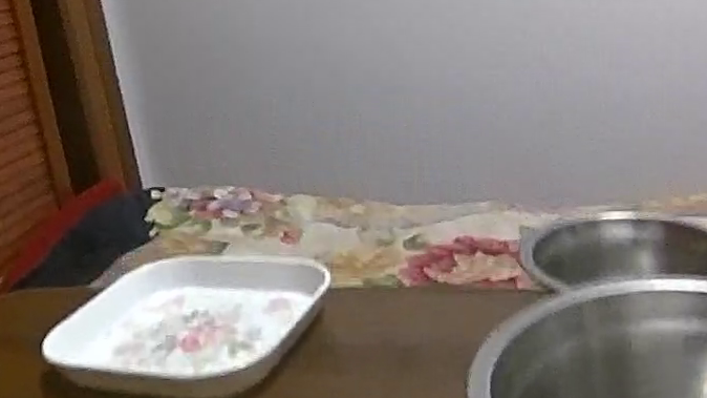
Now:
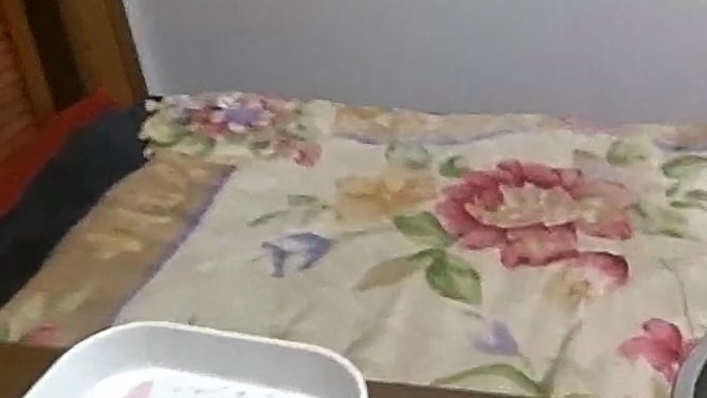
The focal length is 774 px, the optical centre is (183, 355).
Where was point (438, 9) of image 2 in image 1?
[411, 123]
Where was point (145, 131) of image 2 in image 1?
[150, 215]
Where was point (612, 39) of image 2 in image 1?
[567, 144]
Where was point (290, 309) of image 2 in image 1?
hidden
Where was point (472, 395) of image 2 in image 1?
[399, 287]
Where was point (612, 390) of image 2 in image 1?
hidden
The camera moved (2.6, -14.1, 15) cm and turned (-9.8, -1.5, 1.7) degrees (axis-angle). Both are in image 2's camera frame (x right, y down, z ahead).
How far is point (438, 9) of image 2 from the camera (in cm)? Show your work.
Match in image 1: (411, 123)
Lens distortion: too large to triangulate
Estimated depth ≈ 170.1 cm
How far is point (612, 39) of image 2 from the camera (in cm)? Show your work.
Match in image 1: (567, 144)
Lens distortion: too large to triangulate
Estimated depth ≈ 153.0 cm
